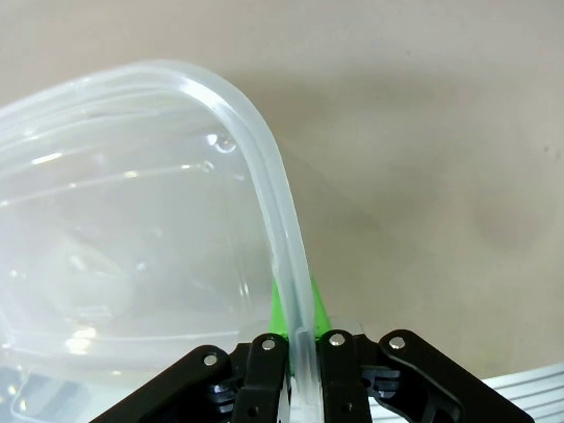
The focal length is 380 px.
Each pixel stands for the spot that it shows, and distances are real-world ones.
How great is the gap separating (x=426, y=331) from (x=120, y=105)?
219 mm

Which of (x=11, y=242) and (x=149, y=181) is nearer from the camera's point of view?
(x=149, y=181)

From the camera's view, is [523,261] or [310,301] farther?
[523,261]

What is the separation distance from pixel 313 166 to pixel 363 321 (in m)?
0.097

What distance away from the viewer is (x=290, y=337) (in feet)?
0.387

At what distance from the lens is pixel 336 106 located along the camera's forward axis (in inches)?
6.87

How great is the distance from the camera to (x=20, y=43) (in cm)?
19.3

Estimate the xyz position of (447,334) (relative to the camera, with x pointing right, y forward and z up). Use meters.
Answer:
(0.101, 0.207, -0.075)

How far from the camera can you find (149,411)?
0.080 metres

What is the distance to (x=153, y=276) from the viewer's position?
0.717ft

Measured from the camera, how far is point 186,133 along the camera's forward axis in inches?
7.31

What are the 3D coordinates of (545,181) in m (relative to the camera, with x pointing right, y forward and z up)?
(0.138, 0.164, 0.016)

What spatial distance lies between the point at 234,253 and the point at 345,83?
0.105m

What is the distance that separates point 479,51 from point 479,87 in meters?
0.018

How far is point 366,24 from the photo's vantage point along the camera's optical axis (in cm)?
15.8

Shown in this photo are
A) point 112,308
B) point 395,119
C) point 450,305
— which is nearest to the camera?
point 395,119

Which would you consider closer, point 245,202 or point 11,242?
point 245,202

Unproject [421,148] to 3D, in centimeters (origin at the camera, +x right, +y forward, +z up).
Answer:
(6.8, 17.3, 3.1)

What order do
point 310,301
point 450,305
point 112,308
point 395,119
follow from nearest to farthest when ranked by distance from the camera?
point 310,301
point 395,119
point 450,305
point 112,308

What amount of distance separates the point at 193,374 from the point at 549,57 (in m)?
0.204

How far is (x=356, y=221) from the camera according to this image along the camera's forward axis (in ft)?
0.633

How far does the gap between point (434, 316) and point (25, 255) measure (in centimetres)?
28.1

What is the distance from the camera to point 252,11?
0.541ft
